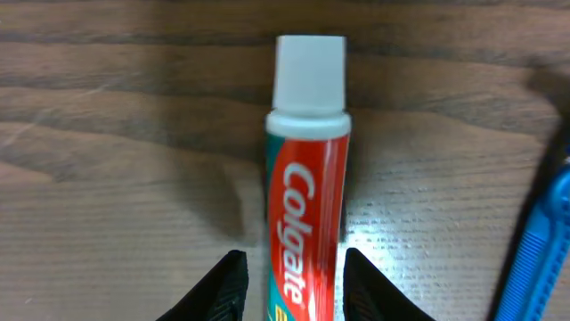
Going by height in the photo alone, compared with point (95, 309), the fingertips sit higher.
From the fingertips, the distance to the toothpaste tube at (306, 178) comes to 3.5 centimeters.
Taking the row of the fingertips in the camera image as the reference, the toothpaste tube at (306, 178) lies above it.
